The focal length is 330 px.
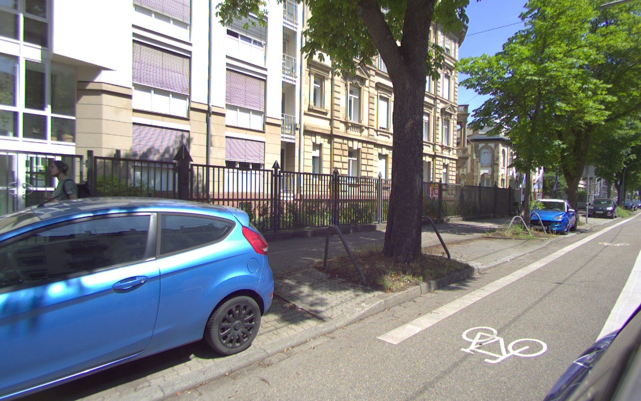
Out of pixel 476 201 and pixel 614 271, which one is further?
pixel 476 201

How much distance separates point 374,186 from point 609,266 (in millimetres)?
7268

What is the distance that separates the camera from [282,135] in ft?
56.0

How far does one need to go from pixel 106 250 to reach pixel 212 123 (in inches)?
455

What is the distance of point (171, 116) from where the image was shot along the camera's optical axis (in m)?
13.2

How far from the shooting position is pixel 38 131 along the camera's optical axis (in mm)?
12818

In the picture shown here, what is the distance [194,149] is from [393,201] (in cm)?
1006

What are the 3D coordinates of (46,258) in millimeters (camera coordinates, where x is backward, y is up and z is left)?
(-3410, -576, 2827)

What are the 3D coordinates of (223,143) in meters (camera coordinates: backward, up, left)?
(-14.75, 2.43, 4.33)

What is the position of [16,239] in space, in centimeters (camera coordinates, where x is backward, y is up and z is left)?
(-223, -26, 205)

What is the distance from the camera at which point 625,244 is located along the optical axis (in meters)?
10.8

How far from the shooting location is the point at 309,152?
60.2ft

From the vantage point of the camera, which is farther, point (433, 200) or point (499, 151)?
point (499, 151)

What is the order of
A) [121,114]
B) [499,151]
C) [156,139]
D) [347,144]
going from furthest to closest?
[499,151]
[347,144]
[156,139]
[121,114]

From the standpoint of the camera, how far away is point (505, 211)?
76.6ft

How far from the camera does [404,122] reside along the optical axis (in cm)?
632

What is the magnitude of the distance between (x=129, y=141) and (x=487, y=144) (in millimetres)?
38395

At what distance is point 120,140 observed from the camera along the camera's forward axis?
39.2 ft

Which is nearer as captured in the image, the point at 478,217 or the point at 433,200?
the point at 433,200

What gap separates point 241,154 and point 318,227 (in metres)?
6.50

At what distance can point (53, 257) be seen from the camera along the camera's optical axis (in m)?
3.44

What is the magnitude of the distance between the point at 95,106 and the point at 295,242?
28.4ft

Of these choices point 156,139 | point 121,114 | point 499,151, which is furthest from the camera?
point 499,151
